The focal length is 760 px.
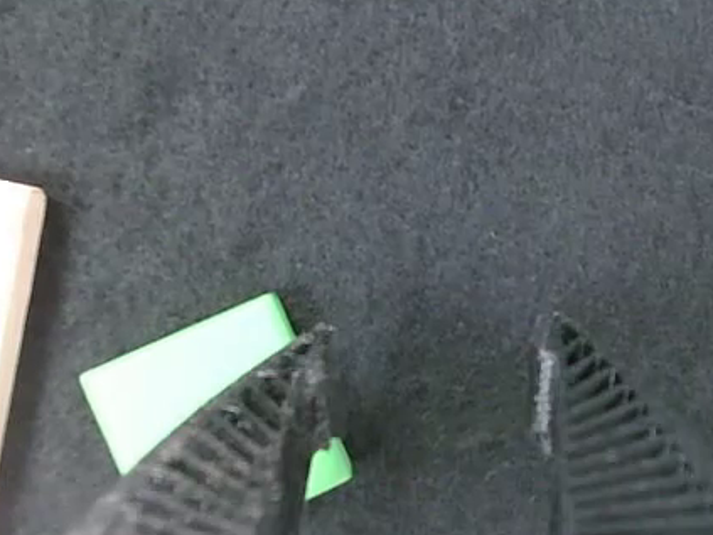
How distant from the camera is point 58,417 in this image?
0.466ft

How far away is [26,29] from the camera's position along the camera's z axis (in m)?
0.14

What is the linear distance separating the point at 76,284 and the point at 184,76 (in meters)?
0.04

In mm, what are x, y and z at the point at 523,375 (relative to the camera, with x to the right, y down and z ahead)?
(32, 20, 144)

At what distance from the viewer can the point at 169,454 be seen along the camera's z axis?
102 millimetres

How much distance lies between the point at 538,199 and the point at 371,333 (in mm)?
40

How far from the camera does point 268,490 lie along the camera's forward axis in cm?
9.7

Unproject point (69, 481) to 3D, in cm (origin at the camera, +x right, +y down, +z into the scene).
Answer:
(-5.1, 3.8, 14.3)

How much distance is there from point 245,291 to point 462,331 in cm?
4.1

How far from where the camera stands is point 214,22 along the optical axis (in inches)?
5.51

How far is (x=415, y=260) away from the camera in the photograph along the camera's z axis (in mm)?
143

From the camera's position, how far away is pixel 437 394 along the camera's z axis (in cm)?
14.4

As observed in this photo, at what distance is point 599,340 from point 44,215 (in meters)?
0.10

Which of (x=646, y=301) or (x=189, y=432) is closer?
(x=189, y=432)

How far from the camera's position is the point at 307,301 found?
0.14 meters

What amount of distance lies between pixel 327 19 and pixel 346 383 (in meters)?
0.07

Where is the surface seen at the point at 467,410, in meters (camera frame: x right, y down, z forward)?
(0.021, 0.027, 0.144)

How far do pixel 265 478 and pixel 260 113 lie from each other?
0.228ft

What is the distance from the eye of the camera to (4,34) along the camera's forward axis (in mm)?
139

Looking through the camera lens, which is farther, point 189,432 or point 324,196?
point 324,196

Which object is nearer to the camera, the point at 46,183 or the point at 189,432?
the point at 189,432
